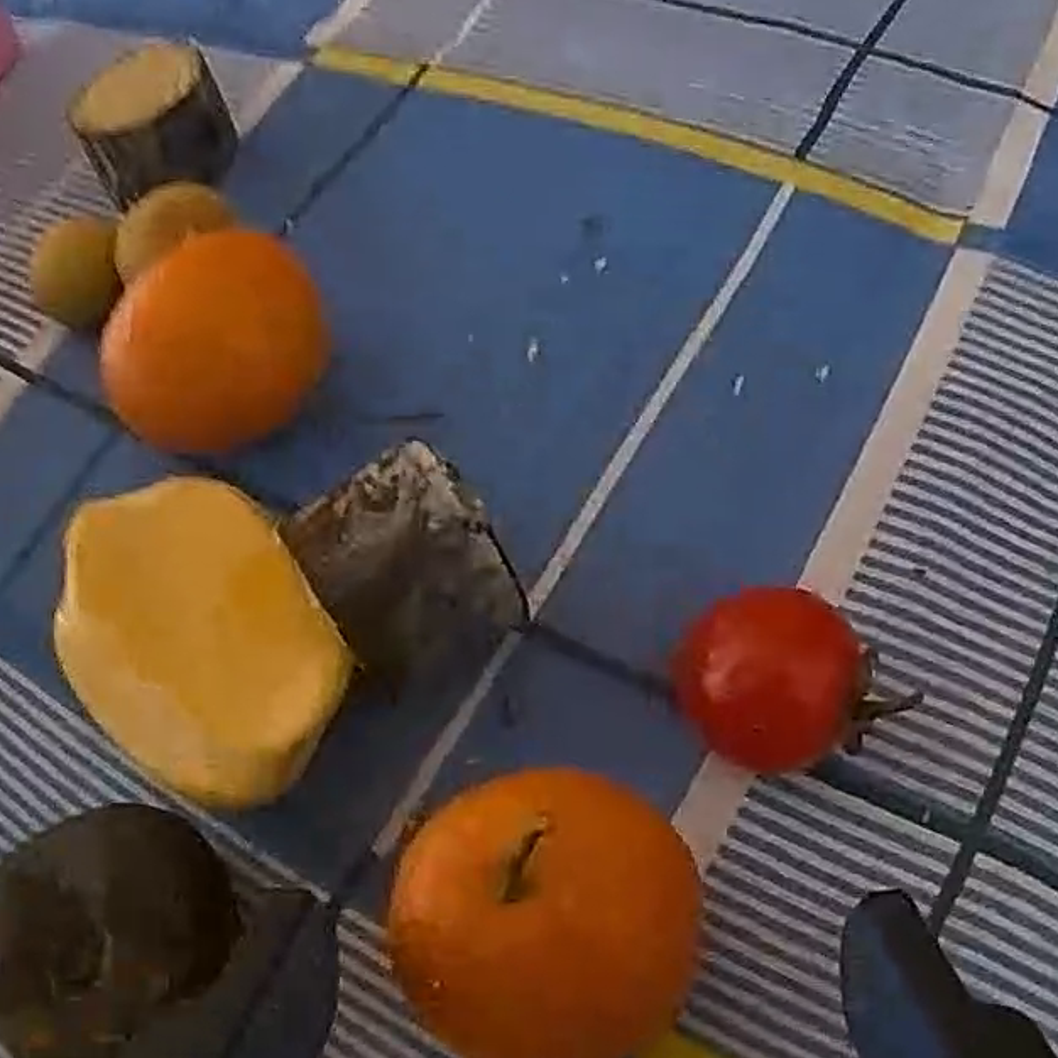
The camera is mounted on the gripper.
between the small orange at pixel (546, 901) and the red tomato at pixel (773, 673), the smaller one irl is the red tomato.
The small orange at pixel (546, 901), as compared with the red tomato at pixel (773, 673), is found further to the left in the image.
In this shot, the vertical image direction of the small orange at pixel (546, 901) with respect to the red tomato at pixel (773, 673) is down.
